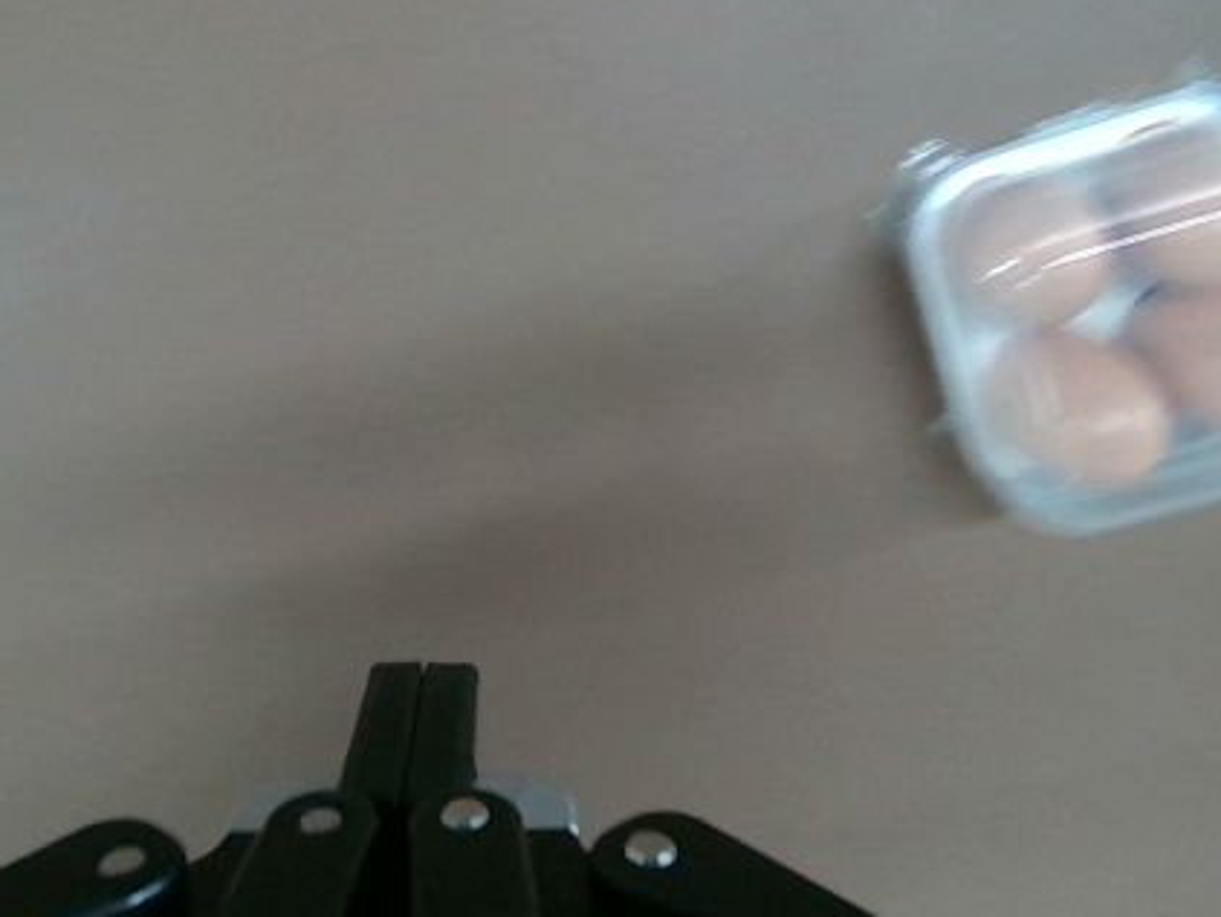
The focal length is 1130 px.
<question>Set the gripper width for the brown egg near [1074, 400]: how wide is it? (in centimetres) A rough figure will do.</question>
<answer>5 cm</answer>
